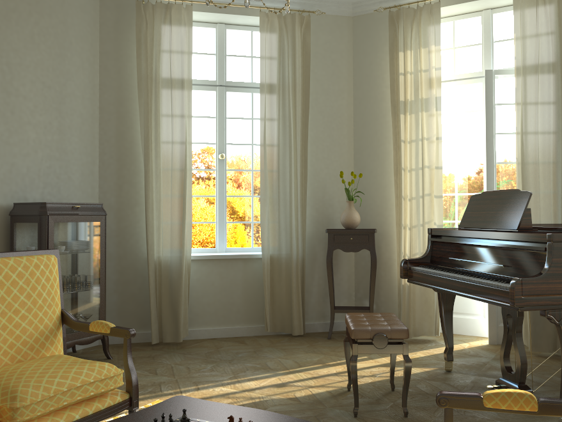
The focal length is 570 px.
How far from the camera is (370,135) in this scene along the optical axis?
6.18 m

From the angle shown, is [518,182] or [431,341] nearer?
[518,182]

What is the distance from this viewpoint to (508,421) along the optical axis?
345 cm

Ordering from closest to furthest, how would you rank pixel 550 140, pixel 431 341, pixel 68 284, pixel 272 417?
1. pixel 272 417
2. pixel 68 284
3. pixel 550 140
4. pixel 431 341

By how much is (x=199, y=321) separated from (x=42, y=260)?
9.90 ft

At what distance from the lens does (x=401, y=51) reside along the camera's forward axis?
5.79 meters

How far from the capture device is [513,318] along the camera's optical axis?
3919 millimetres

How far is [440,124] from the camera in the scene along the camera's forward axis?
5.58 metres

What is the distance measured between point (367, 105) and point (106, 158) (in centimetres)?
281

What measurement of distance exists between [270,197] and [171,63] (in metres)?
1.68

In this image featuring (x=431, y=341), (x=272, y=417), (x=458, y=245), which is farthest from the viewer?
(x=431, y=341)

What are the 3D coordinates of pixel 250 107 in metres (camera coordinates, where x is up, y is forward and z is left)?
(1.16, 6.36, 0.34)

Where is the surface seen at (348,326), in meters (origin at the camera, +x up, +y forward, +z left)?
(-0.77, 3.79, -0.45)

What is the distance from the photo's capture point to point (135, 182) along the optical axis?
5.77 meters

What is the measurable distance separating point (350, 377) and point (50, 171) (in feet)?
10.6

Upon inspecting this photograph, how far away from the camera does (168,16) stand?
569cm

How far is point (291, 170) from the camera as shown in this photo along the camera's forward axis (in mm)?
5910

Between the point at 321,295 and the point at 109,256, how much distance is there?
225cm

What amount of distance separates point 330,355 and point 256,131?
8.64ft

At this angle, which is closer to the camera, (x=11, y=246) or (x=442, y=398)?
(x=442, y=398)

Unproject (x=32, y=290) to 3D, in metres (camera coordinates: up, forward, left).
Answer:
(-0.41, 2.96, 1.27)

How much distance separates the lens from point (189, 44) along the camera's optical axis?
5730 millimetres

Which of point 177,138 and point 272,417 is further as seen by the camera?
point 177,138
